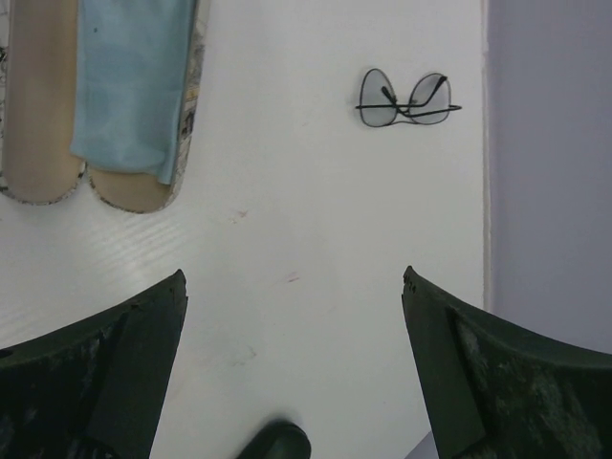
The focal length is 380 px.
[request] how much left or right till im lined up with the light-blue cloth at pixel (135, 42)
Answer in metres. A rough figure will do.
[reply] Left: 0.09 m
[request] How much distance separates the camera from the light-blue cloth in metres? A rough figure will do.
[reply] 0.21 m
